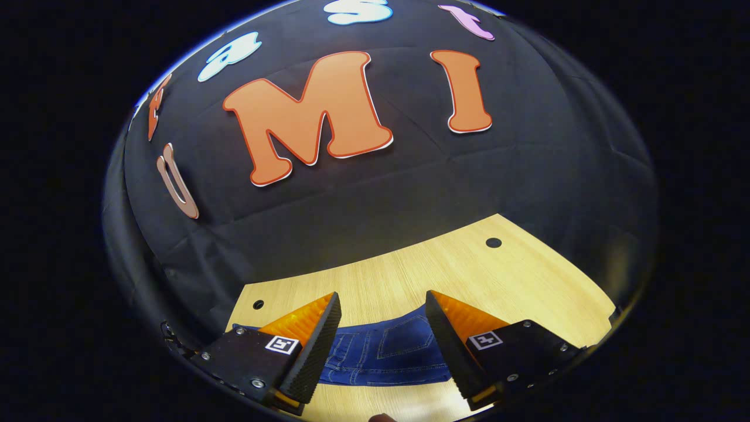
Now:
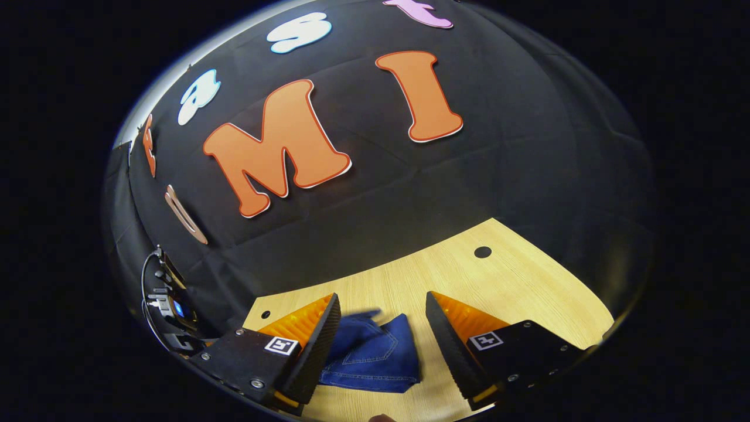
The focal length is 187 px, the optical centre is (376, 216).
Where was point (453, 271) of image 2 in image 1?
[468, 259]
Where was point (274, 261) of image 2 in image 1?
[277, 241]
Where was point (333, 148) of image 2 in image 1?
[378, 121]
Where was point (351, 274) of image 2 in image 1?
[360, 259]
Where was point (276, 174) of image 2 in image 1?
[308, 139]
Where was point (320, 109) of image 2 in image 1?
[372, 82]
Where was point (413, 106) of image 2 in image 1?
[456, 99]
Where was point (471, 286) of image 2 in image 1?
[488, 272]
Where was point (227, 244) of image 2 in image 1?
[223, 218]
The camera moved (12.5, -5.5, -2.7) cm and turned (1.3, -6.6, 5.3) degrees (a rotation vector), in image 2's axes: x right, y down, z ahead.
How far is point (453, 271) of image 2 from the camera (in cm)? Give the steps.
Match in image 1: (468, 259)
Lens distortion: too large to triangulate
Depth: about 50.1 cm
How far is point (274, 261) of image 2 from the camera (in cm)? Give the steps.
Match in image 1: (277, 241)
Lens distortion: too large to triangulate
Depth: about 57.6 cm
